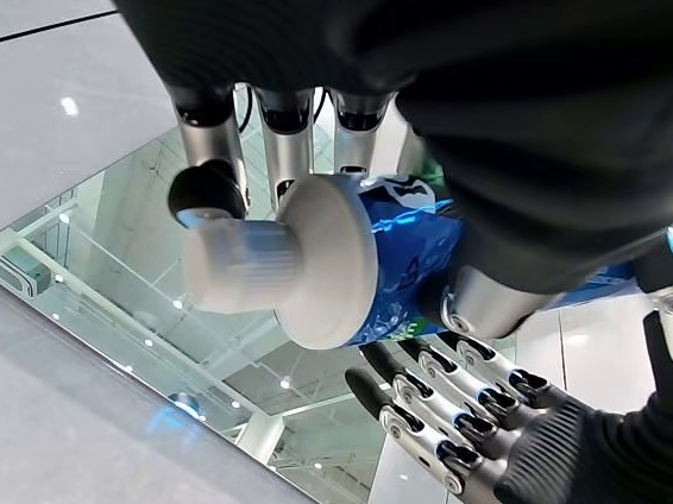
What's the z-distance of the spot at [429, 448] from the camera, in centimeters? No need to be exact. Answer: It's about 18 cm away.
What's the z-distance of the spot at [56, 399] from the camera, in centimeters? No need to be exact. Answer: It's about 34 cm away.
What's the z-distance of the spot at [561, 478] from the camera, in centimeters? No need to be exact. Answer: It's about 15 cm away.
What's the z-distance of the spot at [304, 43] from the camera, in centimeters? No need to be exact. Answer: It's about 6 cm away.
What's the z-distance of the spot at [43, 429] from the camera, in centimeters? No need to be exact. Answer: It's about 32 cm away.
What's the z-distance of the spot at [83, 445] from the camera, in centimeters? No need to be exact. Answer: It's about 33 cm away.
